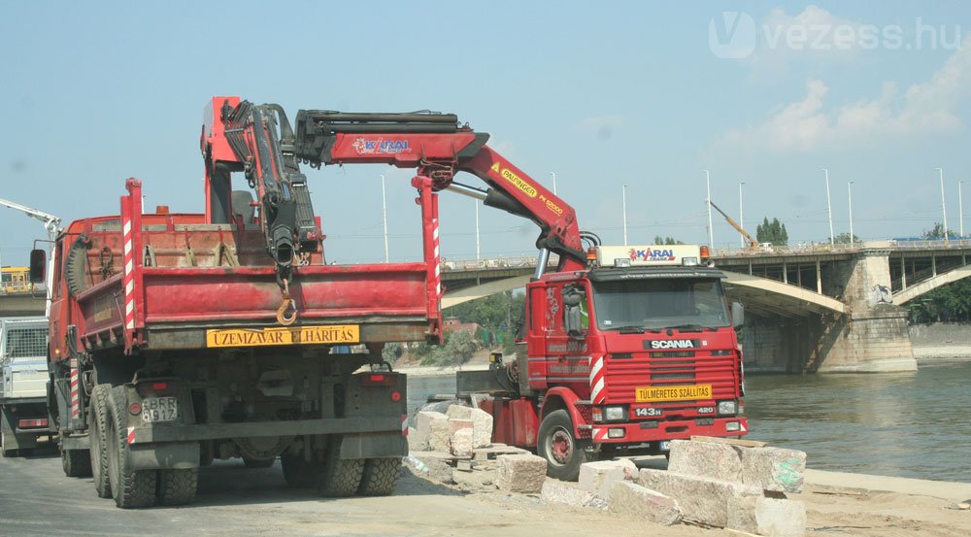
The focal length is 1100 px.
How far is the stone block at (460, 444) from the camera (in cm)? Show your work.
Opposite edges: (461, 428), (461, 457)
Real span ≈ 36.9 cm
Span in pixels = 457 − 428 = 29 px
Distance from the camera = focal length × real span / span in pixels = 1100 × 36.9 / 29 = 1399.7 cm
